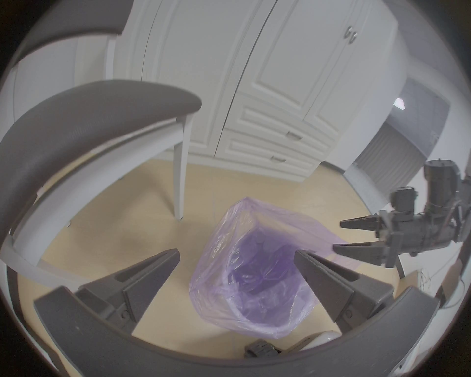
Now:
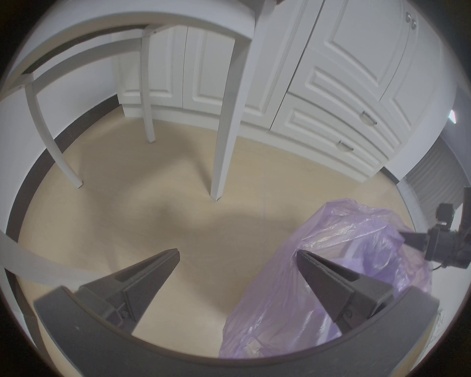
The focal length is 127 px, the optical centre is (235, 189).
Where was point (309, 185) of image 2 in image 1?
[250, 195]
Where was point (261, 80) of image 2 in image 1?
[203, 121]
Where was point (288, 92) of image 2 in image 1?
[224, 128]
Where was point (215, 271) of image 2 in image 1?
[187, 267]
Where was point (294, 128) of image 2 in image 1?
[233, 153]
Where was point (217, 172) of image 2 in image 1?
[177, 203]
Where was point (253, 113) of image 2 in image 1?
[199, 146]
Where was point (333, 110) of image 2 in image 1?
[262, 135]
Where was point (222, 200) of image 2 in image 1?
[184, 219]
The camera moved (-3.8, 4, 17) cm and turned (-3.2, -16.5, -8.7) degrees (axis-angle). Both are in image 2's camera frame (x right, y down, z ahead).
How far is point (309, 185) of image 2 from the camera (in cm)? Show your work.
Same point in image 1: (250, 195)
Lens distortion: too large to triangulate
Estimated depth ≈ 49.4 cm
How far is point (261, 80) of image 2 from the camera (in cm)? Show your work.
Same point in image 1: (203, 121)
Lens distortion: too large to triangulate
Estimated depth ≈ 36.7 cm
